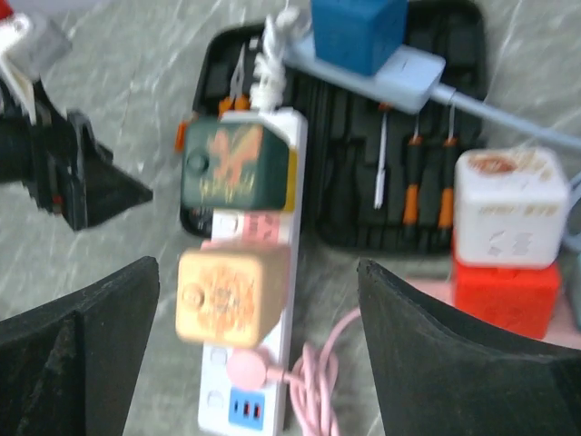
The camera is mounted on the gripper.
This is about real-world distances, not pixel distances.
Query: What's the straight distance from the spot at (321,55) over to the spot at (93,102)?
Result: Somewhere around 0.374 meters.
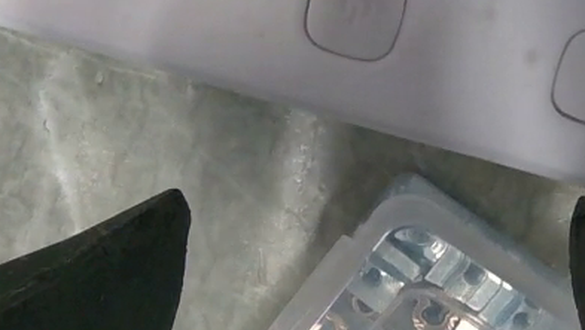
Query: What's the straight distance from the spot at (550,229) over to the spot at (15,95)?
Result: Somewhere around 0.153 meters.
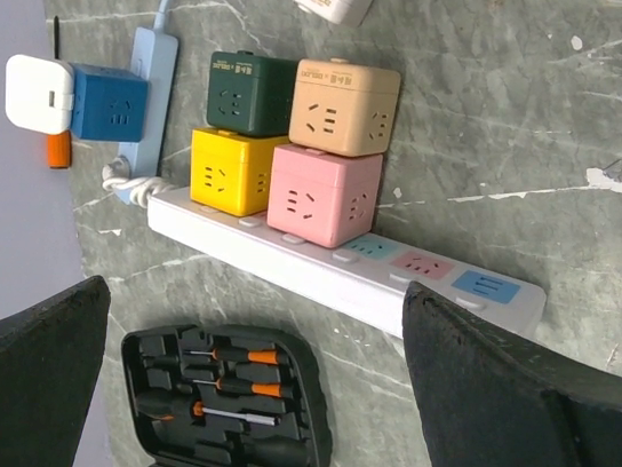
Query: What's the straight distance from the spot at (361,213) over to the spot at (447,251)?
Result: Somewhere around 0.066 meters.
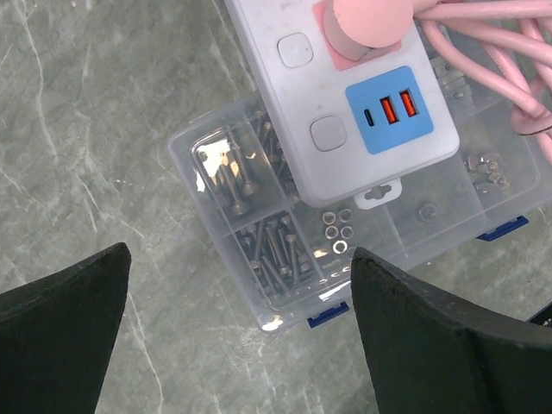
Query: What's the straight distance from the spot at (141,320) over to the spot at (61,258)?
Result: Somewhere around 0.072 meters.
